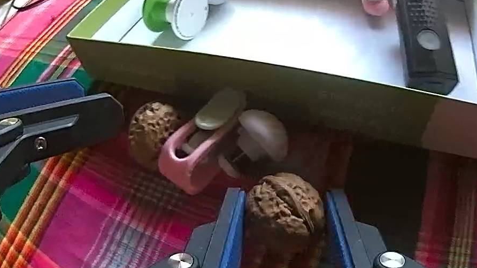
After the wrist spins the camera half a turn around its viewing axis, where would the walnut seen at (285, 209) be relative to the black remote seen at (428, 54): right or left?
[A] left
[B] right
B
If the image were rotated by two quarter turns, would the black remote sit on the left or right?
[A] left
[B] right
A
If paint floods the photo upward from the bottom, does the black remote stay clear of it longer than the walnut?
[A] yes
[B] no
A
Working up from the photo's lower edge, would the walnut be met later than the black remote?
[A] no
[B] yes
A
